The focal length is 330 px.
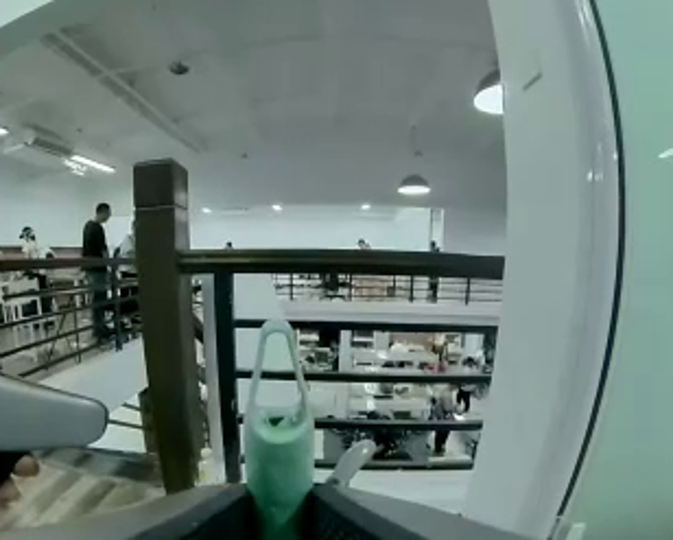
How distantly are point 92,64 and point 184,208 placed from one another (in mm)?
3407

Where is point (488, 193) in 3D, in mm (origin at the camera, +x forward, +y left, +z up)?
(5533, -2570, 1330)

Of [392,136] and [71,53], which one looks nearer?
[71,53]

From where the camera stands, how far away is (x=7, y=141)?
124.37 inches

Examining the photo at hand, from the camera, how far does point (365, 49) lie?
11.098ft

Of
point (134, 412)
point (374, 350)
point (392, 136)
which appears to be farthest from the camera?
point (374, 350)

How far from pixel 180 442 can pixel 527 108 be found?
58.73 inches

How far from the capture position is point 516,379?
0.817 m

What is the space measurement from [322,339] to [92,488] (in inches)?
239.59

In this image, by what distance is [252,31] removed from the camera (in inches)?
117.78

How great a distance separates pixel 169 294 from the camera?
97.5 cm

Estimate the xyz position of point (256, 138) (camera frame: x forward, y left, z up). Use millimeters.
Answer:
(4876, 1161, 2023)

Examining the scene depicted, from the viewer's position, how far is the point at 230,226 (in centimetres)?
523.3

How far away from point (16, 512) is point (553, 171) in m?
2.081

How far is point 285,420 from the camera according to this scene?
8.9 cm

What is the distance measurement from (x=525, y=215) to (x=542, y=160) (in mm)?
148

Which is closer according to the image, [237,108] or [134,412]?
[134,412]

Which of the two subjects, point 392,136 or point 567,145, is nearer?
point 567,145

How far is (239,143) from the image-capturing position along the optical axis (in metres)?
4.907

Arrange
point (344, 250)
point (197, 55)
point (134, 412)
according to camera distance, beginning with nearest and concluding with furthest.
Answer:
point (344, 250) < point (134, 412) < point (197, 55)

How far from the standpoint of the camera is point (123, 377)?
8.405 feet

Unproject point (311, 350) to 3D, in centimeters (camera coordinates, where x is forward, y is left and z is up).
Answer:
(654.0, 49.3, -163.3)

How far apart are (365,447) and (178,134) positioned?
5383 millimetres
